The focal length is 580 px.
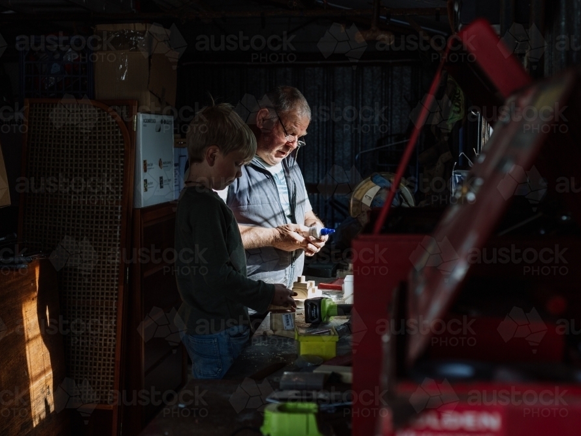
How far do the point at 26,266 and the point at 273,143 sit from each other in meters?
1.38

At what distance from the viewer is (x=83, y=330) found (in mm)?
3328

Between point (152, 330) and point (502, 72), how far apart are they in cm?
305

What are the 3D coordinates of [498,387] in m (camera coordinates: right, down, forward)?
(0.27, 0.22, 0.75)

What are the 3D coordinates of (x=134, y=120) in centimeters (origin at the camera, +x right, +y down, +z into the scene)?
(-90, -56, 338)

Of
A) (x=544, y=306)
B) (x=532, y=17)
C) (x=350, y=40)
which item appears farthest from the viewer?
(x=350, y=40)

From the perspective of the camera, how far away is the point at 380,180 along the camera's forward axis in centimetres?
338

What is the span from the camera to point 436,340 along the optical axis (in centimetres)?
99

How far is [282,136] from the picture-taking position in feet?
10.1

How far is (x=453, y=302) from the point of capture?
110 centimetres

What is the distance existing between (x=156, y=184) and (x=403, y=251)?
9.14 feet

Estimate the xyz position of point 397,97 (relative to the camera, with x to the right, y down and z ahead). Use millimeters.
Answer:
(1436, -1629, 7829)

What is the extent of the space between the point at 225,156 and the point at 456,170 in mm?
1055

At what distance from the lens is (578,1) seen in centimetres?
151

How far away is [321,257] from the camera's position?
5.85 m

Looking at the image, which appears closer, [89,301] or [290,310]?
[290,310]

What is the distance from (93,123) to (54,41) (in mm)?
565

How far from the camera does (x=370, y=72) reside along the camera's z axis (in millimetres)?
7819

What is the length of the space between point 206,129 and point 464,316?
1527 millimetres

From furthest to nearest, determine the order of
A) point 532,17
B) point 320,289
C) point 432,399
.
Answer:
1. point 320,289
2. point 532,17
3. point 432,399

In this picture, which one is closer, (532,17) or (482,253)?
(482,253)

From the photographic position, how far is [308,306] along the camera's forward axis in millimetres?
2245

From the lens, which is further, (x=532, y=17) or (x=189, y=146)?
(x=189, y=146)
